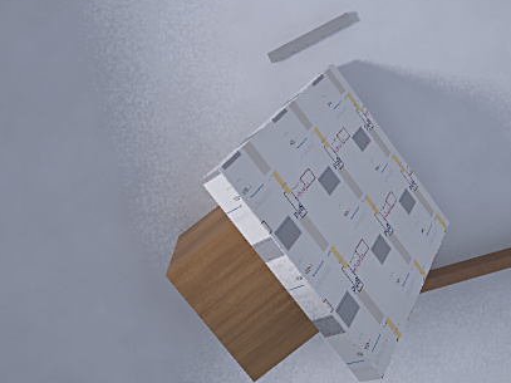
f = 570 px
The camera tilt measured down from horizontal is 80°.
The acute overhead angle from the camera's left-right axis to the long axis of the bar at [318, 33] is 28°.
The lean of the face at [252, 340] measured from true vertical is 90°.
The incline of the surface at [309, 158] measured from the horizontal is 47°.
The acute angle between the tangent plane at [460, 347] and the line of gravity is 90°.
